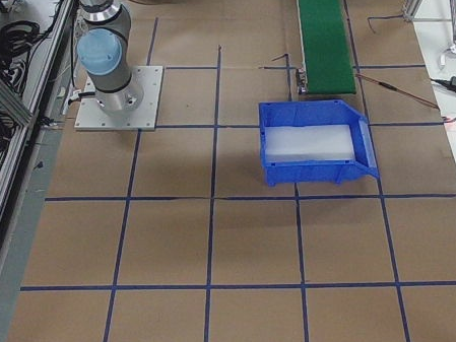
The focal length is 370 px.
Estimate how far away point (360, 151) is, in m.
1.073
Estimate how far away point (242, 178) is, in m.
1.092
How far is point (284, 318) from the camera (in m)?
0.909
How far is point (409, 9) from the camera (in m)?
1.364
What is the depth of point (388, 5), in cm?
144.4
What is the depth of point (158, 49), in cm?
134.5
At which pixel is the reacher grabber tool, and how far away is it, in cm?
(455, 48), 142.4 cm
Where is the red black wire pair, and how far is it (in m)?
(385, 85), 1.256 m
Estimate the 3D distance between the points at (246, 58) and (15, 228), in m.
1.461
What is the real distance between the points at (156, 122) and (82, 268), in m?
0.468
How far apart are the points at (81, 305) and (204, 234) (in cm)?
34.3
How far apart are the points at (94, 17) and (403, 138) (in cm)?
97.6
